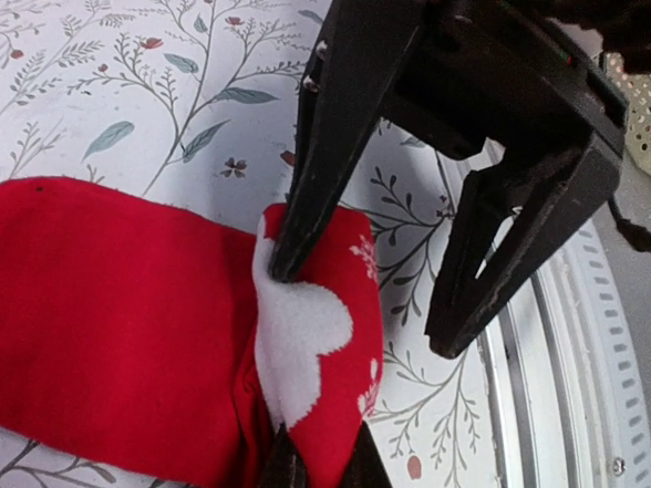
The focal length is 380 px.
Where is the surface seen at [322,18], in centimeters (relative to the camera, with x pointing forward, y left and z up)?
(23.1, 0.2, 15.7)

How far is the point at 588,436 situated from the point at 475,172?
0.450 feet

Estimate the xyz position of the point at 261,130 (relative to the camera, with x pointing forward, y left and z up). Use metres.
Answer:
(0.160, 0.028, 0.050)

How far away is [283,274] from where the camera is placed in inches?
3.69

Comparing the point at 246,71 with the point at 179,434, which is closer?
the point at 179,434

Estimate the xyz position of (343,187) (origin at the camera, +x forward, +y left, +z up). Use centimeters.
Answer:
(8.6, -0.4, 1.3)

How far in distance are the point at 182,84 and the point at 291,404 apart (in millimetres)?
150

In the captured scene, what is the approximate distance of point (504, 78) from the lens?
0.086 meters

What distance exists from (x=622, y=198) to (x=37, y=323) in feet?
1.274

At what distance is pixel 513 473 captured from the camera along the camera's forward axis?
0.382ft

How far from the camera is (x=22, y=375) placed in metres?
0.079

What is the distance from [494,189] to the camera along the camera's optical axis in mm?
122

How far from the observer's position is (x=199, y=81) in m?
0.164

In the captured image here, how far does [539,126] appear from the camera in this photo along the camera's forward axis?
0.312 ft

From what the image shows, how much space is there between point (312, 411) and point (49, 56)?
0.678 feet

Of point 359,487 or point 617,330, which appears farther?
point 617,330

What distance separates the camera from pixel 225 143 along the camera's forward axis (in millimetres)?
150

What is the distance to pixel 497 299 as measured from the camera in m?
0.096

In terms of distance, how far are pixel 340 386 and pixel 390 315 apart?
0.192 feet

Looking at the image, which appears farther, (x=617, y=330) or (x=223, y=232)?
(x=617, y=330)

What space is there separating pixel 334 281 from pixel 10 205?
0.362ft

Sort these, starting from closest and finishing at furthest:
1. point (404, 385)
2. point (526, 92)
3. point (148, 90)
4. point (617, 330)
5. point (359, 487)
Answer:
point (359, 487) → point (526, 92) → point (404, 385) → point (148, 90) → point (617, 330)

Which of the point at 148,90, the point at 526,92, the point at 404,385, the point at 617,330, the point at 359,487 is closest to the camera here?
the point at 359,487
